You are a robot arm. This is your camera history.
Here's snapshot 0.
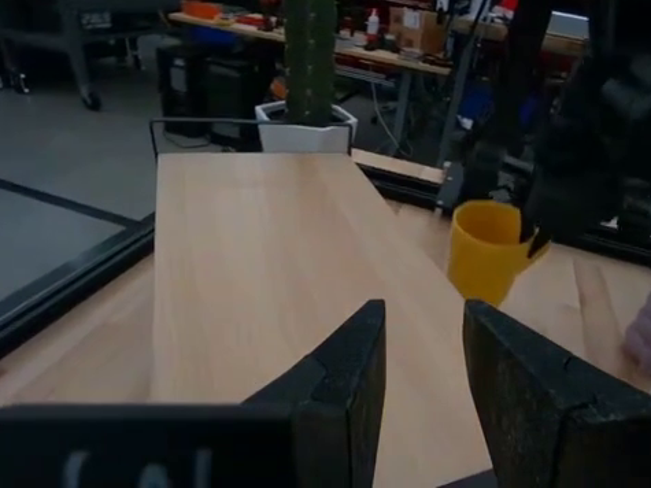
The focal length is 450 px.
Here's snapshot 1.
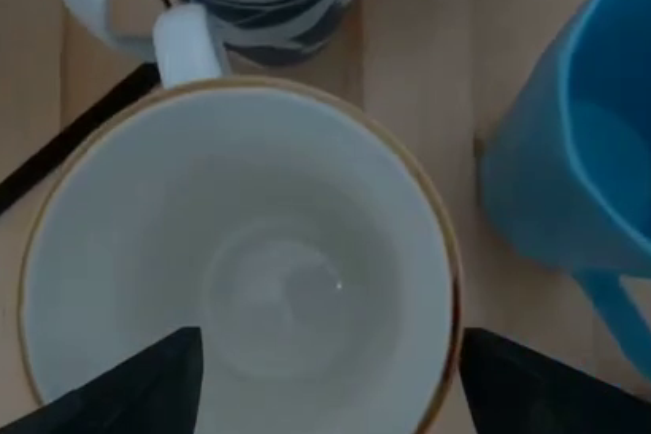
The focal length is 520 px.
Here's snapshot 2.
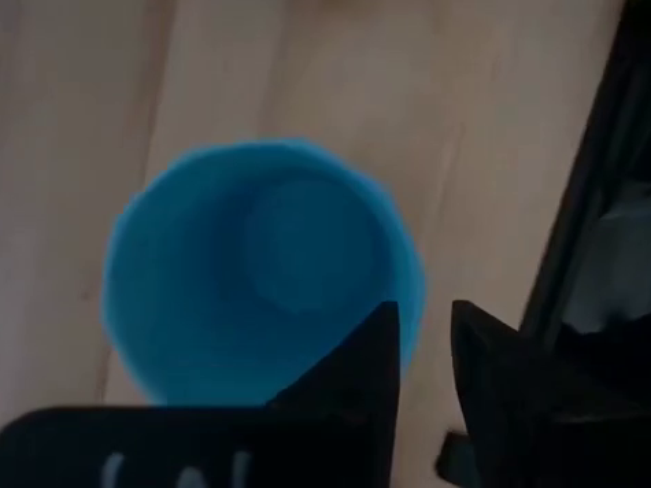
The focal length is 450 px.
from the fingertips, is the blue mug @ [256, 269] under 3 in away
No
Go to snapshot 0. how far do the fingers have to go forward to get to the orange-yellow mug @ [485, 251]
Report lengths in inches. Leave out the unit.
13.5
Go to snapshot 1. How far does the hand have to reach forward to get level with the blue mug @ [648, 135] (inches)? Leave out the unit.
4.4
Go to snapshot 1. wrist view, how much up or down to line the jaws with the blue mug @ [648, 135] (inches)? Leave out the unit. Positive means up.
+1.4
